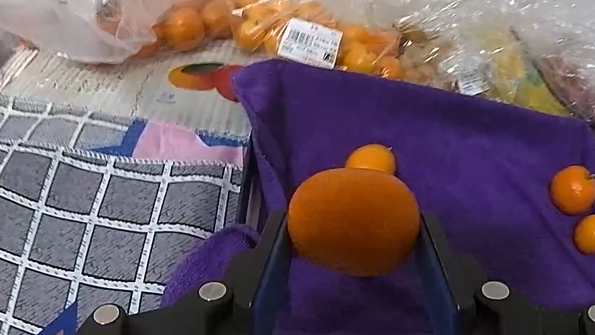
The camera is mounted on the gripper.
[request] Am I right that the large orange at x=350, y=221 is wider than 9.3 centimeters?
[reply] nope
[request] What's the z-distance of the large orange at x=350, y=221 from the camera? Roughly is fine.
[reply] around 10 centimeters
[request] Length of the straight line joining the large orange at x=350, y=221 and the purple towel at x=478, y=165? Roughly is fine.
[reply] around 22 centimeters
